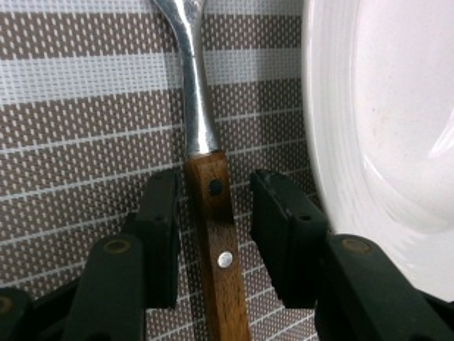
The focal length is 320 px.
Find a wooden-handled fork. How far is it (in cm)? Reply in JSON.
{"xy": [206, 165], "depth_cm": 8.8}
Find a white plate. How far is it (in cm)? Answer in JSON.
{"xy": [403, 59], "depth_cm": 13.9}
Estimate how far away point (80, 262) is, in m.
0.101
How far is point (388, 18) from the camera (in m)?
0.130
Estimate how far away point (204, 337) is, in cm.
12.9
